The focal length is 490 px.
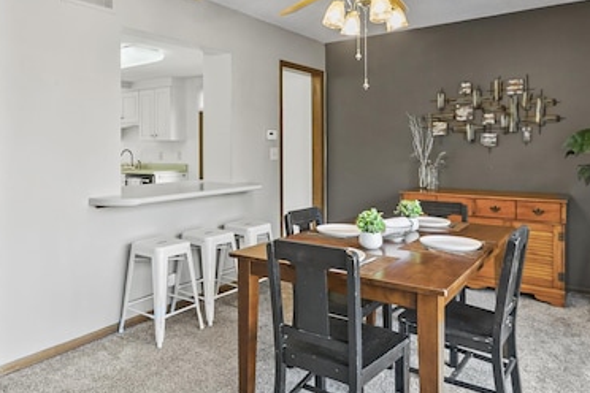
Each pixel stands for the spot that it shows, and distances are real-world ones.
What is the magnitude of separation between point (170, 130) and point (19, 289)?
4.88 meters

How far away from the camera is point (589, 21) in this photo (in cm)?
429

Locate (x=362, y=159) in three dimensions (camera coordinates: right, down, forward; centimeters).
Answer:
(71, -42, 543)

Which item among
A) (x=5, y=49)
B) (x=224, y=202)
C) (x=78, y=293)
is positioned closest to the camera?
(x=5, y=49)

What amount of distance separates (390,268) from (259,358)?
125cm

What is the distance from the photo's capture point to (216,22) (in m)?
3.99

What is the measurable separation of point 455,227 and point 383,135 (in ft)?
7.89

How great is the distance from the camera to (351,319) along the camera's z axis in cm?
181

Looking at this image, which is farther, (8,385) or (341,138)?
(341,138)

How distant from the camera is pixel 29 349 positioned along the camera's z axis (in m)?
2.79

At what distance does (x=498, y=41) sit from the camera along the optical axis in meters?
4.64

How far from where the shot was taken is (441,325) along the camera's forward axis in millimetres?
1869

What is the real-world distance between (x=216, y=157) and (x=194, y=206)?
66cm

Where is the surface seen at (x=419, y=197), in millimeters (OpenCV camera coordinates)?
(1097, -7, 4580)

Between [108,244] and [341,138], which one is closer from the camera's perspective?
[108,244]

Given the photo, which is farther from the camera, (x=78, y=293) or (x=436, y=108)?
(x=436, y=108)

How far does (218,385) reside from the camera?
263cm

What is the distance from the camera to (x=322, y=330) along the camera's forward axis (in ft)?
6.24

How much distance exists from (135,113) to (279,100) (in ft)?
12.5

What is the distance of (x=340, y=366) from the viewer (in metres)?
1.89

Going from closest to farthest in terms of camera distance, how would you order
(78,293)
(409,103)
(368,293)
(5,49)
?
(368,293)
(5,49)
(78,293)
(409,103)

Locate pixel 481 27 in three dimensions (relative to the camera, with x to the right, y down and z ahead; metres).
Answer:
(1.72, -1.59, 4.70)

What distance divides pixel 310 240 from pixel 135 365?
50.1 inches
